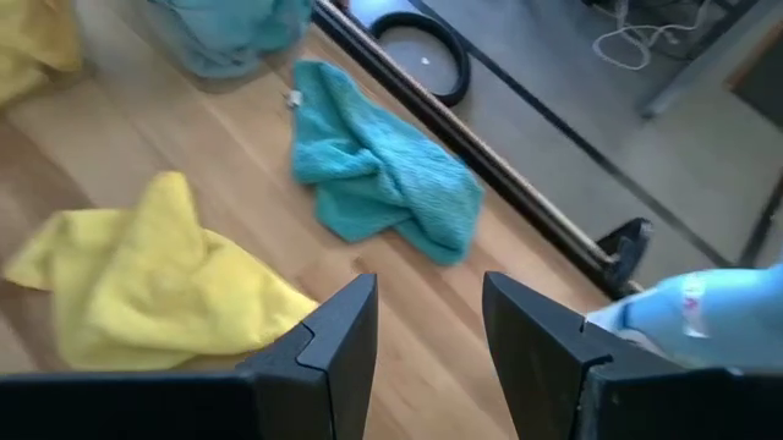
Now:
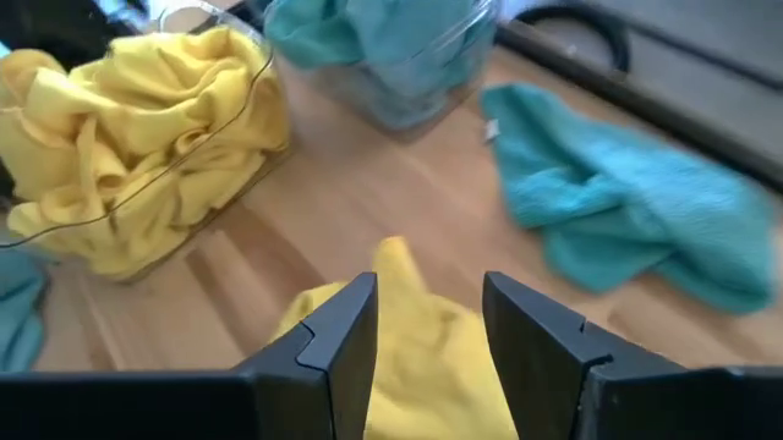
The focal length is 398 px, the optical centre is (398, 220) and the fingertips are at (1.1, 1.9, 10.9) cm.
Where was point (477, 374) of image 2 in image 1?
[227, 294]
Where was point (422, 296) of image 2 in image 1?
[192, 227]
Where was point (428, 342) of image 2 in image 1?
[187, 266]
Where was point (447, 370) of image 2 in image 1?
[196, 289]
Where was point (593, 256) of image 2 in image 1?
[351, 212]
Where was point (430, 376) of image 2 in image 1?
[179, 292]
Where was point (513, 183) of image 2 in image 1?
[301, 145]
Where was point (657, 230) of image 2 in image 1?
[398, 196]
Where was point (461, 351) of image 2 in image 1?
[215, 274]
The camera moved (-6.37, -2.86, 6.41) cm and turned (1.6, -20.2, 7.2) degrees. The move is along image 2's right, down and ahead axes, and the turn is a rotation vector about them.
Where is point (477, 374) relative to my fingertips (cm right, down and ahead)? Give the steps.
In image 1: (227, 294)
Lens distortion: small
Corrected for the turn = (227, 294) rotated by (-1.6, 20.2, -7.2) degrees = (386, 310)
Shift in x = 386 − 477 = -91 px
Pixels from centre = 386 − 398 = -12 px
Depth = (focal length × move right − pixels from centre × move ahead) / shift = (398 × (-6.37) − (-12) × 6.41) / (-91) = (-2535.26 − (-76.92)) / (-91) = -2458.34 / (-91) = 27.0 cm
Right of the camera = (x − centre x) × depth / focal length = (477 − 398) × 27.0 / 398 = 5.4 cm
Down from the camera = (y − centre y) × depth / focal length = (374 − 220) × 27.0 / 398 = 10.4 cm
From the fingertips = (right, down, depth) − fingertips = (5.4, 10.4, 27.0) − (1.1, 1.9, 10.9) = (4.3, 8.5, 16.1) cm
Between the fingers? no
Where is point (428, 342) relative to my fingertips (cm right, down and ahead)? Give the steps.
In image 1: (187, 266)
Lens distortion: small
Corrected for the turn = (187, 266) rotated by (-1.6, 20.2, -7.2) degrees = (350, 287)
Shift in x = 350 − 428 = -78 px
Pixels from centre = 350 − 398 = -48 px
Depth = (focal length × move right − pixels from centre × move ahead) / shift = (398 × (-6.37) − (-48) × 6.41) / (-78) = (-2535.26 − (-307.68)) / (-78) = -2227.58 / (-78) = 28.6 cm
Right of the camera = (x − centre x) × depth / focal length = (428 − 398) × 28.6 / 398 = 2.2 cm
Down from the camera = (y − centre y) × depth / focal length = (342 − 220) × 28.6 / 398 = 8.8 cm
From the fingertips = (right, down, depth) − fingertips = (2.2, 8.8, 28.6) − (1.1, 1.9, 10.9) = (1.1, 6.9, 17.7) cm
Between the fingers? no
